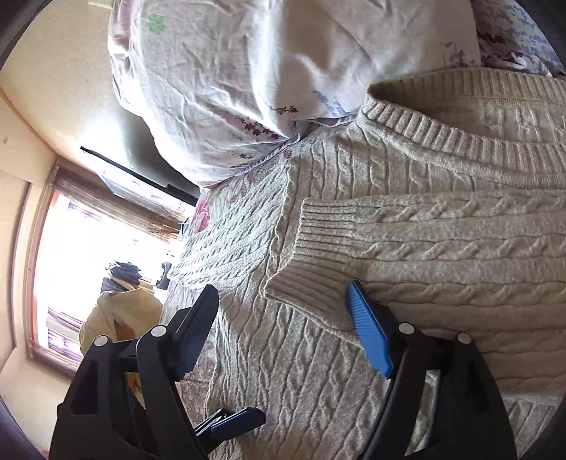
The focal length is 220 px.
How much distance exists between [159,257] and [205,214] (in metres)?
3.271

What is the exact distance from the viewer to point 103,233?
8.492ft

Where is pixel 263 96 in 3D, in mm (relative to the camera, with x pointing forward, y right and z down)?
(153, -16, -109)

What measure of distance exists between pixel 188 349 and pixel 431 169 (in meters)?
0.157

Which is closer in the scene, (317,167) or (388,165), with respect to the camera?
(388,165)

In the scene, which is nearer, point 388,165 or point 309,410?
point 309,410

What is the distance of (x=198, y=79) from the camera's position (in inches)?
5.90

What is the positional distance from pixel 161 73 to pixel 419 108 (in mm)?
227

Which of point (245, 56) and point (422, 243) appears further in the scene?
point (245, 56)

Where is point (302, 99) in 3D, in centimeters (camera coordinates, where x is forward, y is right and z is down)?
(15.4, 1.6, -10.6)

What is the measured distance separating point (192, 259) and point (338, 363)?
34.5 cm

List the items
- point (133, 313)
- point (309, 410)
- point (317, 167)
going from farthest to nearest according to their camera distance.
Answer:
point (133, 313) > point (317, 167) > point (309, 410)

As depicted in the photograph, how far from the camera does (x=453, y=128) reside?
9.4cm

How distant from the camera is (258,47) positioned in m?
0.112

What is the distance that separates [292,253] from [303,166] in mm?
85

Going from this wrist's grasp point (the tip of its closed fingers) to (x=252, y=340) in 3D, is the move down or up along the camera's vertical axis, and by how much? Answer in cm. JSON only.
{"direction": "down", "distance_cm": 5.0}

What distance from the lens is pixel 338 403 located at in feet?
0.297

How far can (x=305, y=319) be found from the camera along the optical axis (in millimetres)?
135

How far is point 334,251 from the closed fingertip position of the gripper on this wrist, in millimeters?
41

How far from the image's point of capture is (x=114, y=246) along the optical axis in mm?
2773

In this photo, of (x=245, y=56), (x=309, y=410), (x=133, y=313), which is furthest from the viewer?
(x=133, y=313)

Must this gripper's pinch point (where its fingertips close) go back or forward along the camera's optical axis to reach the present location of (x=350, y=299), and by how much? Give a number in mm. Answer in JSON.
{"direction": "back", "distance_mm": 20}

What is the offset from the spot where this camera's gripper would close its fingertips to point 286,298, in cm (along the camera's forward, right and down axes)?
(0.5, 0.1, 0.7)

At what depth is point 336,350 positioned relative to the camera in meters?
0.109

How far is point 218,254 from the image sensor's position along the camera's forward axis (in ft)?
0.937

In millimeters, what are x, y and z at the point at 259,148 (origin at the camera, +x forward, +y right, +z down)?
(254, -29, -100)

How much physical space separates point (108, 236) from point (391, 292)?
3825 millimetres
